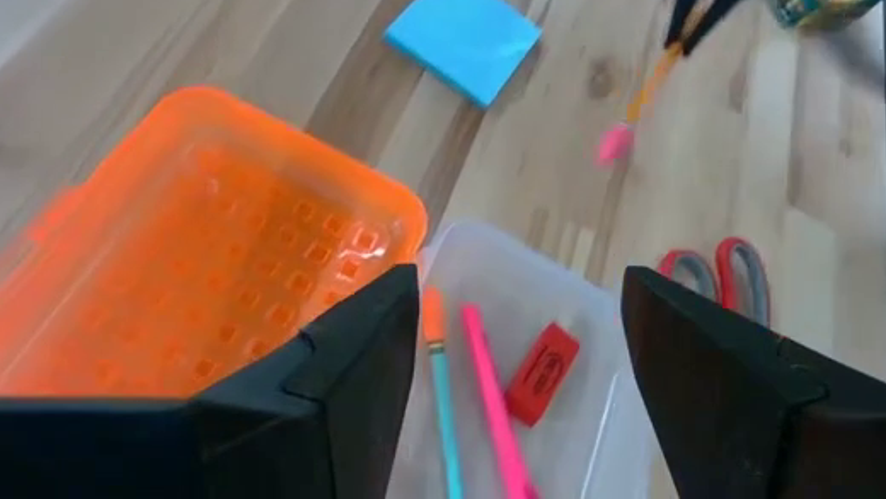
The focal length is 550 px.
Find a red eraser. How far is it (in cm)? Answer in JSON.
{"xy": [540, 372], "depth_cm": 27.9}
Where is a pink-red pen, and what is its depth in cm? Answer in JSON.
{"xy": [494, 399], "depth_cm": 26.8}
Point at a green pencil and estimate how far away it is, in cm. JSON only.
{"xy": [440, 382], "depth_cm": 26.7}
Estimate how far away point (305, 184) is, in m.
0.28
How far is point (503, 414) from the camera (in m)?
0.27
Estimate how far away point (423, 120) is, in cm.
32.7
